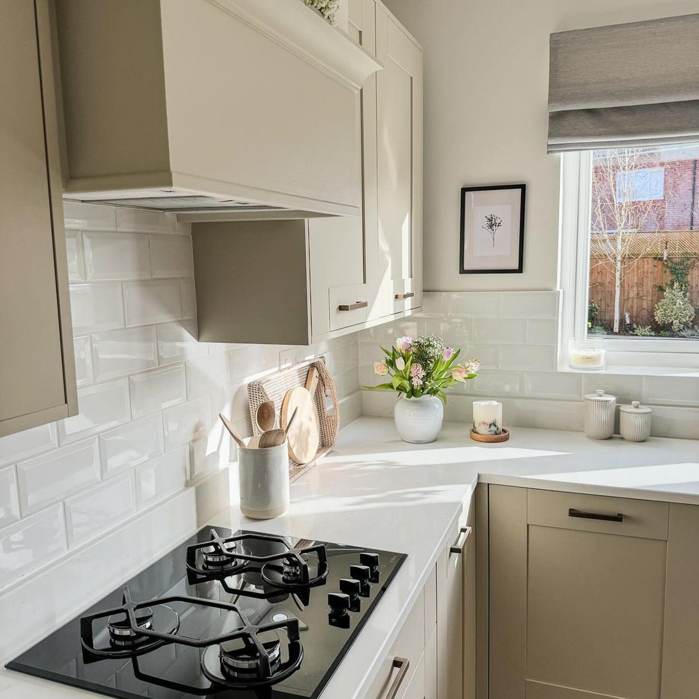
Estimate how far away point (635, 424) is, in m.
2.342
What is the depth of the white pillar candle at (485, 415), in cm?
240.8
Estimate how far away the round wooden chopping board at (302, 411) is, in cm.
210.2
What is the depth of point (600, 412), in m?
2.385
